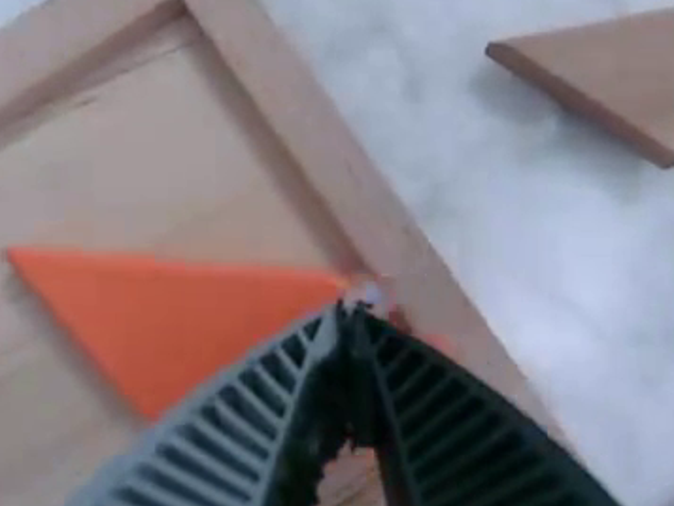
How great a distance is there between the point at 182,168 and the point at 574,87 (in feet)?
0.20

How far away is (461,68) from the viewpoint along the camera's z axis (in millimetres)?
134

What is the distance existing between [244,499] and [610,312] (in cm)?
6.9

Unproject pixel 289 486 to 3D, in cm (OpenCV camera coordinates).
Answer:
(-0.5, 2.6, 10.0)

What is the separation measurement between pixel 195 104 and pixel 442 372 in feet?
0.18

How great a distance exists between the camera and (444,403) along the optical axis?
0.353ft

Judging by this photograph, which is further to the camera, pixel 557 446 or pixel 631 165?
pixel 631 165

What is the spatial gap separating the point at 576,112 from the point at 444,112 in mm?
21

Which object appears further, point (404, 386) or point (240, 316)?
point (240, 316)

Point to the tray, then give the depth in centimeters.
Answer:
(278, 93), 12.6 centimeters

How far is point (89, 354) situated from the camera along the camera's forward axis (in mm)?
131

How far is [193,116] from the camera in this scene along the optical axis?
132mm

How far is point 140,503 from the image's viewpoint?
9.3 centimetres

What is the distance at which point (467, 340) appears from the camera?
0.415 feet

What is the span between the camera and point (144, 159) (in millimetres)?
132

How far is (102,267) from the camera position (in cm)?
13.1

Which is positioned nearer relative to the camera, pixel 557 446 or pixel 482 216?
pixel 557 446

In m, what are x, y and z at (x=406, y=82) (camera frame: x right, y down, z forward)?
(0.011, -0.027, 0.134)
